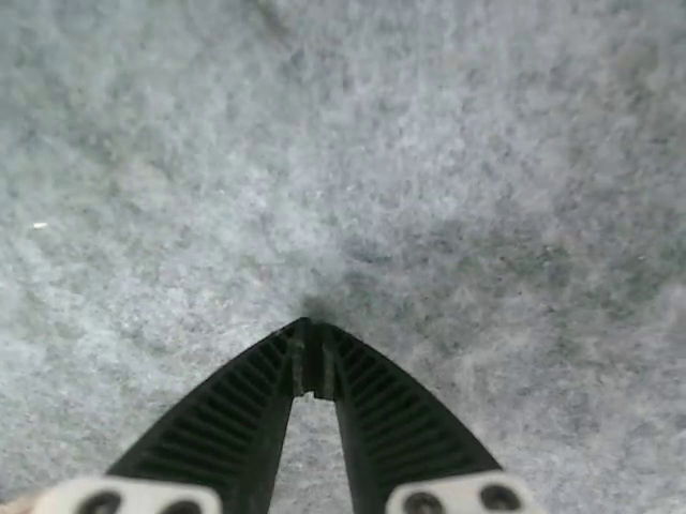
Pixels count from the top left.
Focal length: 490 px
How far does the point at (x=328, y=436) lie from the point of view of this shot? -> around 13.7 cm
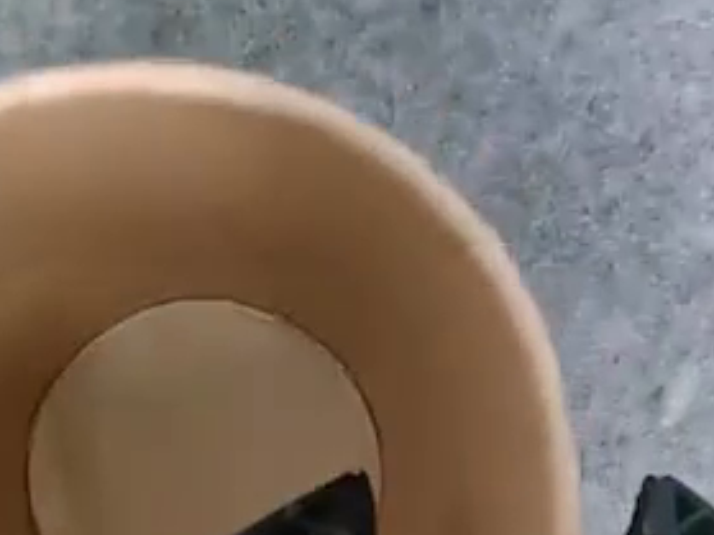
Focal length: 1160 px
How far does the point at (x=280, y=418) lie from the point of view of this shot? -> around 18.1 cm
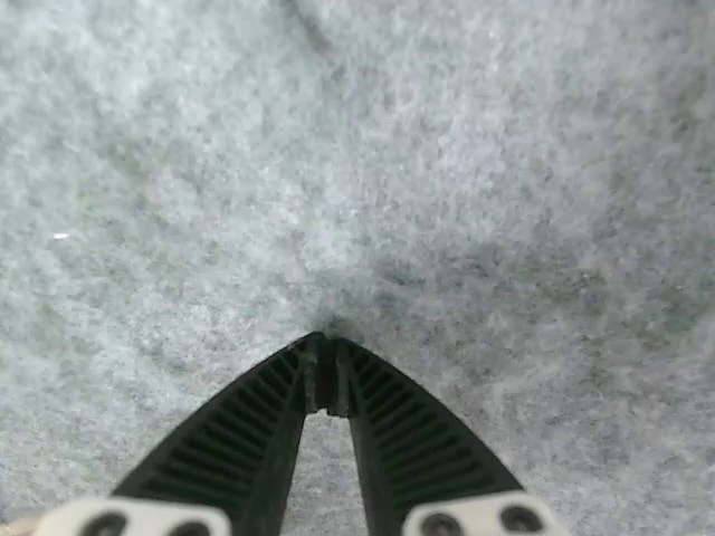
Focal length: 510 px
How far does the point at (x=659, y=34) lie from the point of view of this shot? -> around 9.6 cm
